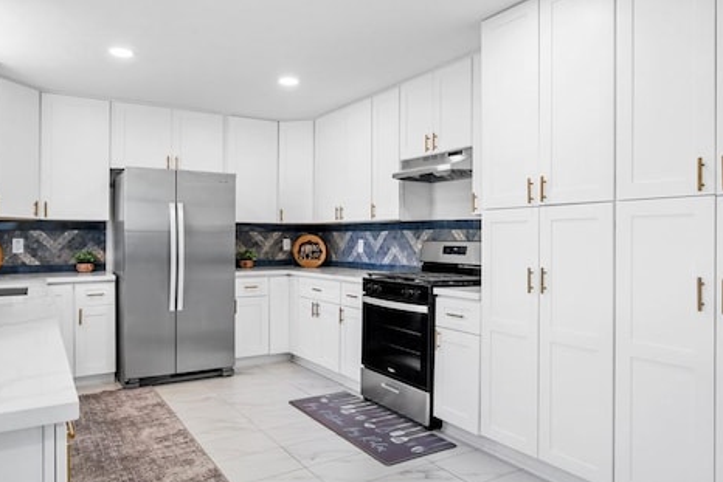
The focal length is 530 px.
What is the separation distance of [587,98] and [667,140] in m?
0.43

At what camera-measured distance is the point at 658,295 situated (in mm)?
2186

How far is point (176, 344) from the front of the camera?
4367 millimetres

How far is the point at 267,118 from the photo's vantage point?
522cm

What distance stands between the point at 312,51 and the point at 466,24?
1004mm

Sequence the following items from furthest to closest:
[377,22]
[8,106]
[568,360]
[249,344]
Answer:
[249,344] → [8,106] → [377,22] → [568,360]

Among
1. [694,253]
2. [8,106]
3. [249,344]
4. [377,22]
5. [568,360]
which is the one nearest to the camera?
[694,253]

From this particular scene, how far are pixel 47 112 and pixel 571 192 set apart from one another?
405cm

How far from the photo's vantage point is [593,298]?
242cm

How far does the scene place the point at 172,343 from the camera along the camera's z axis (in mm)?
4350

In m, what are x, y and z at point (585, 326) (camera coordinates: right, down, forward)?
(1.02, 0.39, 2.45)

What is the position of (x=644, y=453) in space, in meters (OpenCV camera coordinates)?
(1.16, 0.88, 2.23)

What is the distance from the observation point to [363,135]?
4.51 metres

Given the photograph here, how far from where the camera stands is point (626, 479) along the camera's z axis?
2290 mm

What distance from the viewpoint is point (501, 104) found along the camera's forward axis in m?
2.87

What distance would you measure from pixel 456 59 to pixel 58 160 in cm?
327

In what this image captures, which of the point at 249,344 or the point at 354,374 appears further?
the point at 249,344

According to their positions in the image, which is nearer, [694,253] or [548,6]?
[694,253]

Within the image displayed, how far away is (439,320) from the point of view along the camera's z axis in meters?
3.23

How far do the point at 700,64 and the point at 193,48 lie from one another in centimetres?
275

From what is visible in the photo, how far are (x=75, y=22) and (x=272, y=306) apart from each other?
288 centimetres

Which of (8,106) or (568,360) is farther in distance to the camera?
(8,106)

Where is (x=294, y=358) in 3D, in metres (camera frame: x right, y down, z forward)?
(-0.67, 1.15, 5.12)
